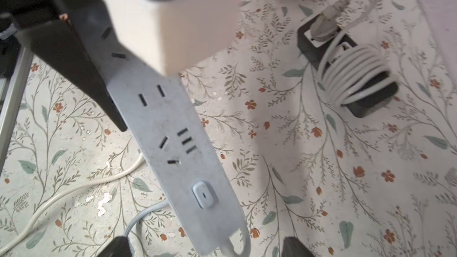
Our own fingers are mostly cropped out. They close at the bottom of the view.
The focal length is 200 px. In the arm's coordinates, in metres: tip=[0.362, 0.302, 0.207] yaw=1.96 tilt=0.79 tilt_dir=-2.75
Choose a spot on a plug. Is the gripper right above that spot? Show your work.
Plug: pixel (324, 27)
Where the gripper would land: (206, 223)
Error right in the image: about 0.170 m
Error up in the image: about 0.250 m
Image right, in the arm's axes = (cos(yaw), sin(yaw)) = (cos(1.96), sin(1.96)) = (-0.379, 0.925)
Image up, in the arm's axes = (-sin(yaw), cos(yaw)) = (-0.925, -0.379)
Move = error right * image right + error up * image up = 0.170 * (-0.379, 0.925) + 0.250 * (-0.925, -0.379) = (-0.296, 0.063) m
New position = tip + move = (0.362, 0.302) + (-0.296, 0.063) = (0.066, 0.365) m
Distance to move = sqrt((-0.296)^2 + 0.063^2) = 0.303 m
Lined up (within 0.02 m)? 0.303 >= 0.02, so no
